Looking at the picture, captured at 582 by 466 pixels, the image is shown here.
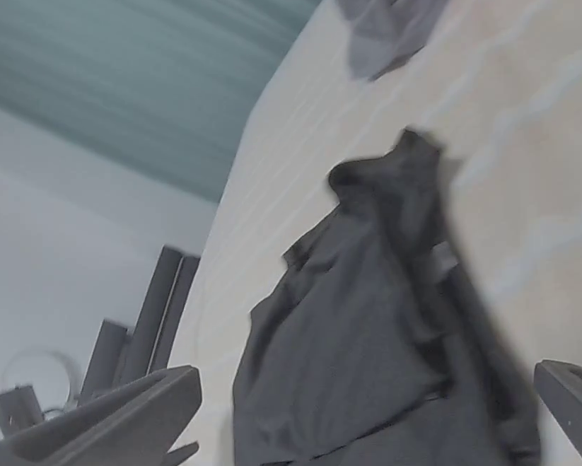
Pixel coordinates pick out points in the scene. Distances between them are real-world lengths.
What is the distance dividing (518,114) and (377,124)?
181mm

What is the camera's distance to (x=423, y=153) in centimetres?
23.6

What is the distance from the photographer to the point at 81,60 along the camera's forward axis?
6.383 ft

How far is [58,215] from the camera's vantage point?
8.371 ft

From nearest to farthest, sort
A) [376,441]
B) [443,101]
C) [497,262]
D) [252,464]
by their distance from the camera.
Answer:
1. [497,262]
2. [376,441]
3. [443,101]
4. [252,464]

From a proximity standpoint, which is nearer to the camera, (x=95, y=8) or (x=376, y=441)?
(x=376, y=441)

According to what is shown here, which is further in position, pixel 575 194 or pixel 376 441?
pixel 376 441

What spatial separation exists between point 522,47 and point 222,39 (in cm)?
182.9

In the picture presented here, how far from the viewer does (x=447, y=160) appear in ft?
0.738

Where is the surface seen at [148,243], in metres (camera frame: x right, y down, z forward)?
(-1.048, 0.089, 2.684)

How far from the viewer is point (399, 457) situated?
0.167 metres

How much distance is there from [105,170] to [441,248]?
2.935 metres

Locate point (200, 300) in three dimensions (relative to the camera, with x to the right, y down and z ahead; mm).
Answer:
(-235, 176, 955)

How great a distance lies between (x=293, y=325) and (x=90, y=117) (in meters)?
2.606

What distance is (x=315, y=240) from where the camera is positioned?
1.151 feet

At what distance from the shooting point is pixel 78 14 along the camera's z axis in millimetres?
1677

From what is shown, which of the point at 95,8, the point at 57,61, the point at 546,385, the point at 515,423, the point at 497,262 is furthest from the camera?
the point at 57,61

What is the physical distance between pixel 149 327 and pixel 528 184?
2.588 m

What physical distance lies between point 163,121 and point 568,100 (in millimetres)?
2435

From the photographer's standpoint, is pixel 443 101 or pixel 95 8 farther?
pixel 95 8

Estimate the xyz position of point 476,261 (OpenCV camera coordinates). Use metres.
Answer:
(0.096, 0.017, 0.176)

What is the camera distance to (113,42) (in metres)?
1.813

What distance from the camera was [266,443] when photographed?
11.79 inches
